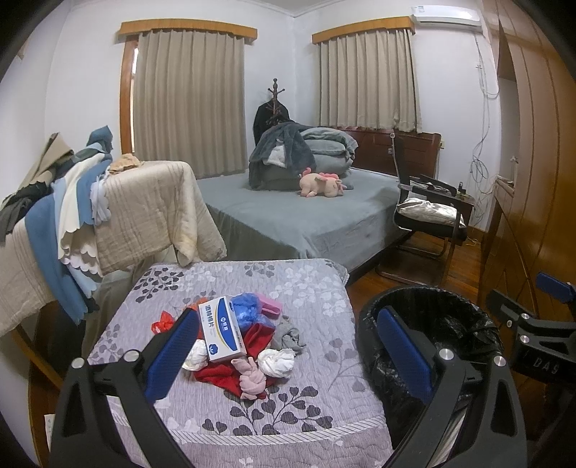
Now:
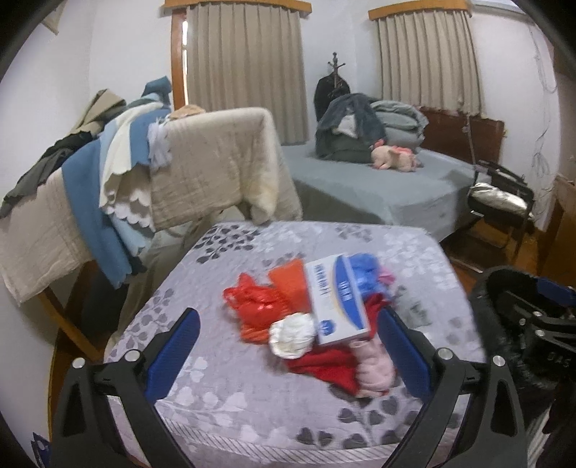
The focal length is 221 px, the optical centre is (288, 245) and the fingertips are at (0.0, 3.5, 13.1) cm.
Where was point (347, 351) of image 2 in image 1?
[231, 365]
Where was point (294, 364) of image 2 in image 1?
[197, 375]
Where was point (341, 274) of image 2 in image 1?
[222, 312]
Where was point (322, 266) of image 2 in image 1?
[210, 307]
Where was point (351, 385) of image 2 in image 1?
[236, 390]
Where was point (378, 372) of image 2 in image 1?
[252, 381]
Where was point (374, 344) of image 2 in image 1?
[250, 361]
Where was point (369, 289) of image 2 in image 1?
[250, 321]
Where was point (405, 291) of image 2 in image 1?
[287, 320]
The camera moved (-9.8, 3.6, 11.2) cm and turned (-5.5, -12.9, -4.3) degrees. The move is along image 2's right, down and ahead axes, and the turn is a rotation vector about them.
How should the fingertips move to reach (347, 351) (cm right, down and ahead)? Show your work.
Match in image 1: (231, 365)
Lens distortion: too large to triangulate
Estimated depth ≈ 22.0 cm
Right of the camera ≈ 6.6 cm
Down from the camera ≈ 11.8 cm
Offset = (right, down, depth) - fingertips = (6.6, 11.8, 22.0) - (0.0, 3.5, 13.1) = (6.6, 8.3, 8.9) cm
Between the fingers? no
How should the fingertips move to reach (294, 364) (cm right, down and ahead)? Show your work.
Match in image 1: (197, 375)
Lens distortion: too large to triangulate
Estimated depth ≈ 22.9 cm
Right of the camera ≈ 0.7 cm
Down from the camera ≈ 13.9 cm
Offset = (right, down, depth) - fingertips = (0.7, 13.9, 22.9) - (0.0, 3.5, 13.1) = (0.7, 10.4, 9.8) cm
Between the fingers? no
